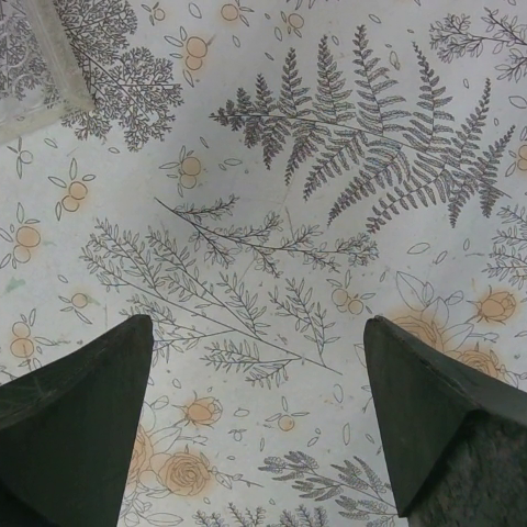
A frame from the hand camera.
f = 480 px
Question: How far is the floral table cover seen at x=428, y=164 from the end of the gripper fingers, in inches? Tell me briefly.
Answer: The gap is 6.1 inches.

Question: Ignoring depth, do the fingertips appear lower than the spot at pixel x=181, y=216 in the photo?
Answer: Yes.

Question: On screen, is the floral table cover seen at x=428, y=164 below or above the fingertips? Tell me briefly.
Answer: In the frame, the floral table cover seen at x=428, y=164 is above the fingertips.

